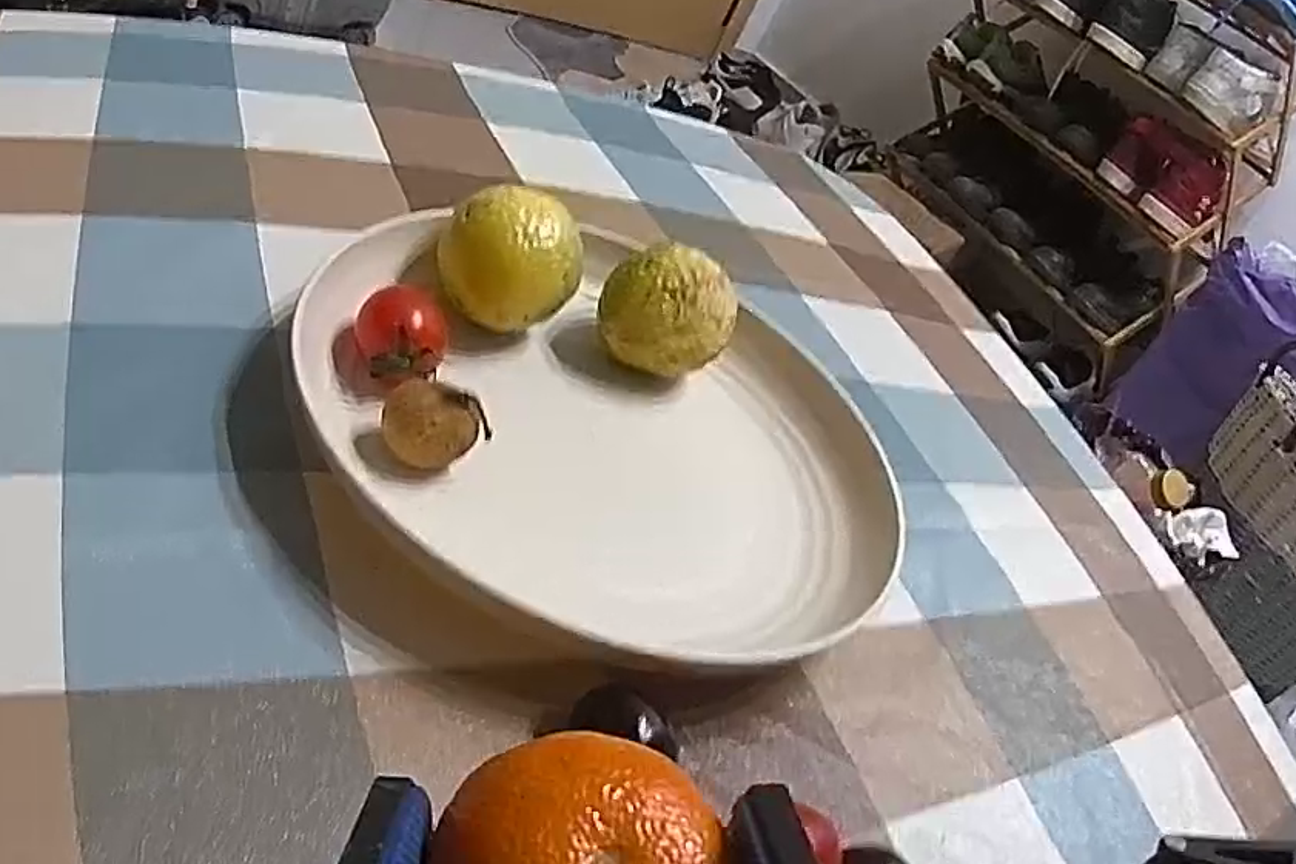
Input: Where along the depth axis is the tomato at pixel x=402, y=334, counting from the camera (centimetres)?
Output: 30.8 centimetres.
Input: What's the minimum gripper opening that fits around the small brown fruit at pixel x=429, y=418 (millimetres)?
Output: 30 millimetres.
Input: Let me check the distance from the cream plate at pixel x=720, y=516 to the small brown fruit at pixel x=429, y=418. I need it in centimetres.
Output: 11.9 centimetres.
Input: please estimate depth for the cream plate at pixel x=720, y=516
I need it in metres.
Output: 0.350 metres.
